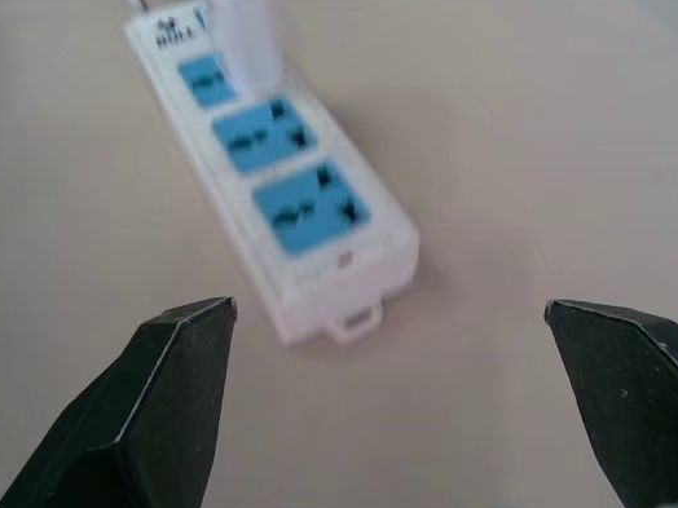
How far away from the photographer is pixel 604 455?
83mm

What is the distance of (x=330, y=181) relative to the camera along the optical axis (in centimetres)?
19.2

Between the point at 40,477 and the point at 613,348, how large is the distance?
0.264ft

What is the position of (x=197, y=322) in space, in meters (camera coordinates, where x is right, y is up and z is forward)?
(-0.023, -0.011, 0.084)

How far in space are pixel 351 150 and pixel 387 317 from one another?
0.216ft

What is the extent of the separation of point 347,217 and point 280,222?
0.078 feet

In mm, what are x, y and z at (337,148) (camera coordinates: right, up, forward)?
(-1, 41, 198)

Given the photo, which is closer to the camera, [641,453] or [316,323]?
[641,453]

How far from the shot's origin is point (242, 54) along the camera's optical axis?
0.657 feet

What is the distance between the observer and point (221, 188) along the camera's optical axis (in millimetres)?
189

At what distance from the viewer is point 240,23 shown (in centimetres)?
19.0

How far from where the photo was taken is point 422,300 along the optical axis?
0.20 meters

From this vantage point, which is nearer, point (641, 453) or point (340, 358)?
point (641, 453)

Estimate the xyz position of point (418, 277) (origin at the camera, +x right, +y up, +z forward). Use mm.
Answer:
(32, -9, 205)

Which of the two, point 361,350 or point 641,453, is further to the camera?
point 361,350

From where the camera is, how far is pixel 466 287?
0.659 feet

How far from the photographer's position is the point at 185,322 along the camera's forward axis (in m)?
0.08

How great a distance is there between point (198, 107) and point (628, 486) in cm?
19.4

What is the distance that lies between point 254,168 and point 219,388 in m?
0.12

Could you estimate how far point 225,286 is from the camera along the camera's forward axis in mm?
207

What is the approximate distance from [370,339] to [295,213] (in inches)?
2.15
